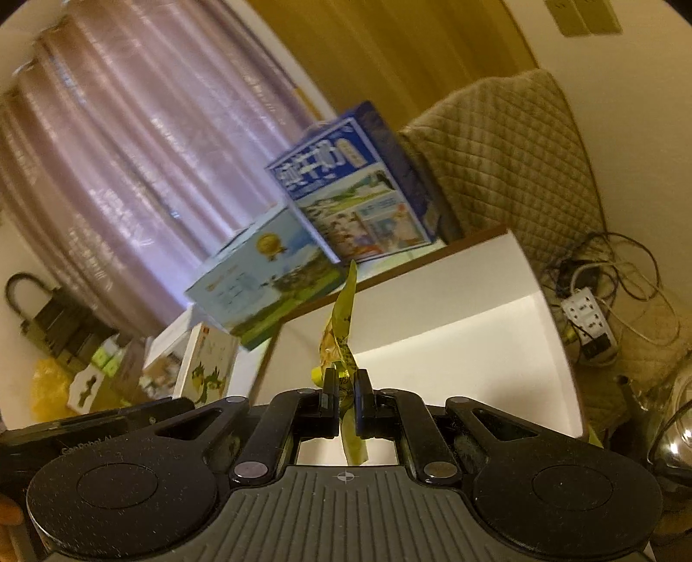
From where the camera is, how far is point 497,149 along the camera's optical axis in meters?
0.58

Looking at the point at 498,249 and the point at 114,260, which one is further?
the point at 114,260

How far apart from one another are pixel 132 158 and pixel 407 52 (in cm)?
137.9

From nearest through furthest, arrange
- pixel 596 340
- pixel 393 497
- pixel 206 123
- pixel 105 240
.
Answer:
1. pixel 393 497
2. pixel 596 340
3. pixel 206 123
4. pixel 105 240

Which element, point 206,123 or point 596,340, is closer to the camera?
point 596,340

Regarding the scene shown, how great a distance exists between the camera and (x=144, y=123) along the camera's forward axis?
1159 mm

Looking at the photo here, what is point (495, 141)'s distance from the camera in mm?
573

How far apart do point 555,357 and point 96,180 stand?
192.1cm

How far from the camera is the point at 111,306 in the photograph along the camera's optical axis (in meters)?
1.66

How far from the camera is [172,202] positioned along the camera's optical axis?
4.548 ft

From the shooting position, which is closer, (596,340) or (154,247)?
(596,340)

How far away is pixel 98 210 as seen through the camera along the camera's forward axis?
1.32m

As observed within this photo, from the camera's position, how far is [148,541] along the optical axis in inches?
1.27

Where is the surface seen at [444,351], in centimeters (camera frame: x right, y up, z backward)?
(12.9, -6.8, -40.4)

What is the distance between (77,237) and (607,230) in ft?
7.83

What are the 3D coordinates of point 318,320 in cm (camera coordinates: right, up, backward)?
(-3.8, -3.1, -46.3)

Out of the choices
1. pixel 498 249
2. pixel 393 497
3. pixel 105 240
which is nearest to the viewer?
pixel 393 497

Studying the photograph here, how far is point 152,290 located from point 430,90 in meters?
1.72

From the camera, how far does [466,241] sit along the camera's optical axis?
0.34 m

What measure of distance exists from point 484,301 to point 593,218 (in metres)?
0.58

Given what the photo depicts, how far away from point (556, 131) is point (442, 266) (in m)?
0.54

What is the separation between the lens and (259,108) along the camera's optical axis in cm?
122.0

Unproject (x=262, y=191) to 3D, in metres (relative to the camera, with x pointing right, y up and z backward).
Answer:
(-0.401, 0.524, -1.483)
